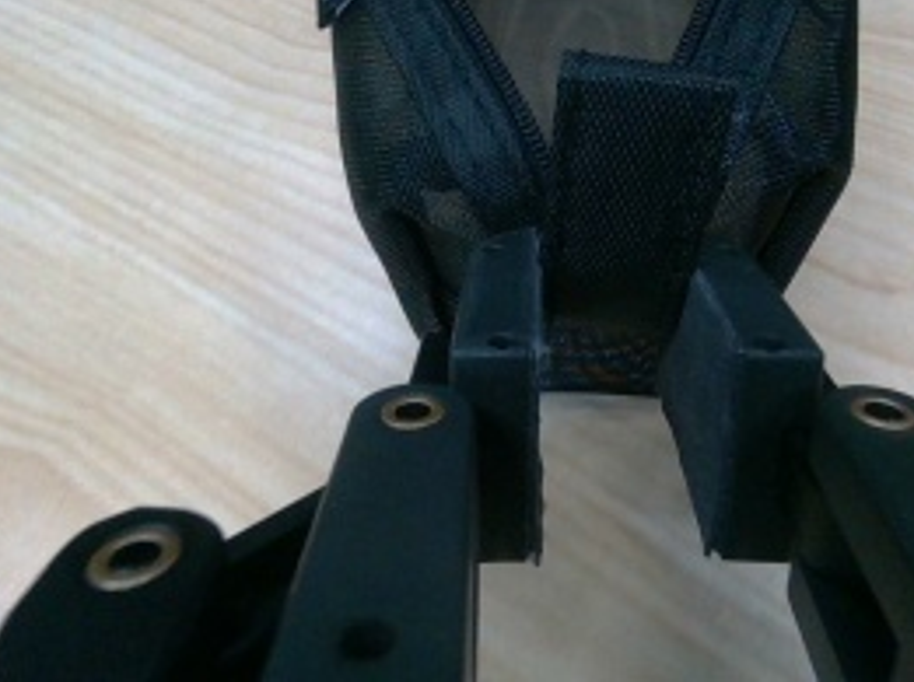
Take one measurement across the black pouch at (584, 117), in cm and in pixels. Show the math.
True span ≈ 6.3 cm
Edge pixels: (341, 117), (852, 117)
Span in the image = 852 − 341 = 511 px
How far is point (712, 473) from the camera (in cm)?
8.0
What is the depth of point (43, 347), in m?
0.159
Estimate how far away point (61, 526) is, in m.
0.137
